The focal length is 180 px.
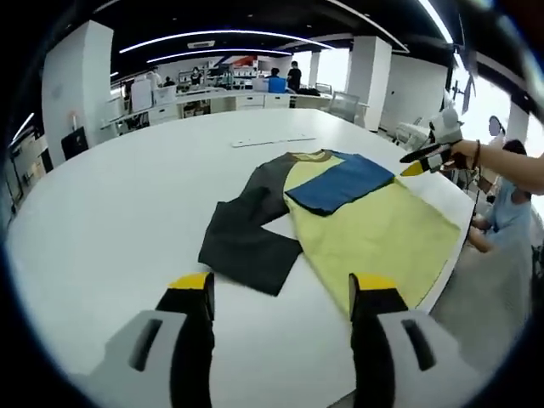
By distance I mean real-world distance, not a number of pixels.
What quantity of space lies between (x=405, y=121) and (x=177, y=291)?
5249 mm

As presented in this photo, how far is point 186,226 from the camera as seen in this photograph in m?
0.255

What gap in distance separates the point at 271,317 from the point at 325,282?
0.076m

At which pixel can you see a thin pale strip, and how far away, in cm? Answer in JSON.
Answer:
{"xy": [272, 140], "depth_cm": 56.0}

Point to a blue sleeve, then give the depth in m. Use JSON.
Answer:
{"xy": [340, 183], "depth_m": 0.366}

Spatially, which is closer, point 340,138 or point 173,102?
point 340,138

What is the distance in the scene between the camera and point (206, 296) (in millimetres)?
84

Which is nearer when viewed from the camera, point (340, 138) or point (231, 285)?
point (231, 285)

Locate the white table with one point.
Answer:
(119, 195)

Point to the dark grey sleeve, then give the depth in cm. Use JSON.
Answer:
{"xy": [246, 242], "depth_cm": 23.5}

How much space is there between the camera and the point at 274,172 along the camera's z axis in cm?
38.4

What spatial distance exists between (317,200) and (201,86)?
18.821 feet

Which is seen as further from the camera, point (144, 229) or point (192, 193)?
point (192, 193)

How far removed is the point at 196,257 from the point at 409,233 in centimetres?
35.1

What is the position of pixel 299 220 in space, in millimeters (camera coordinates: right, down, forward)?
(30, 30, 275)

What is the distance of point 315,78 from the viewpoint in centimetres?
492.2

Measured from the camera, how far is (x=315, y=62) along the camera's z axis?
4.708 m

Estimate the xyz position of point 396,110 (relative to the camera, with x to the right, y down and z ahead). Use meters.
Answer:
(3.136, -2.438, 3.621)

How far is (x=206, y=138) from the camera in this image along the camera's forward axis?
1.878ft

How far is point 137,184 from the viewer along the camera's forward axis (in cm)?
33.5

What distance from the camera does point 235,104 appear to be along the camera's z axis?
2.125 m

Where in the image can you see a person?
[510, 212]
